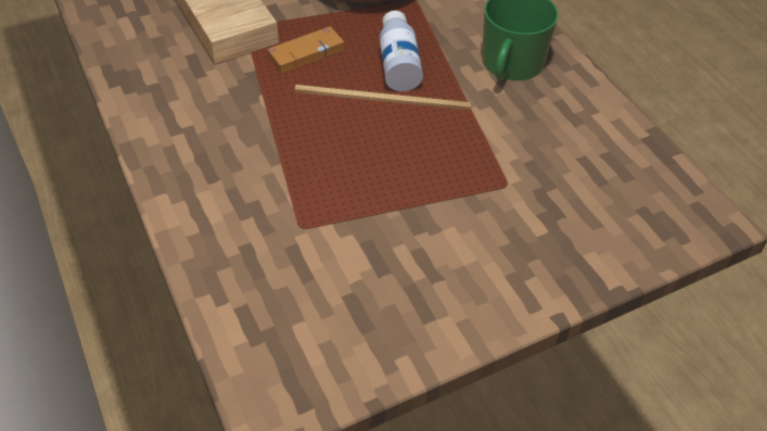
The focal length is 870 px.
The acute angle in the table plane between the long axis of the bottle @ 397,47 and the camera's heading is 7°.
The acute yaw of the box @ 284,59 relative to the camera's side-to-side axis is 31°.
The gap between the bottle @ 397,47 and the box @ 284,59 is 1.7 in.
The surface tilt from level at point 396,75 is 90°.
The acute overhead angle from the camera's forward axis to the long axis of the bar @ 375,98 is 84°.
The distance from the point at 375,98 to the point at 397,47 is 2.6 in.
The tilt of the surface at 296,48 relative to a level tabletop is 0°.
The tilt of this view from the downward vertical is 39°.
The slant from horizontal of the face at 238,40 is 89°.
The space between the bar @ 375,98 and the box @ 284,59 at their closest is 1.2 in.
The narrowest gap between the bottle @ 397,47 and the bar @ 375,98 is 0.4 in.
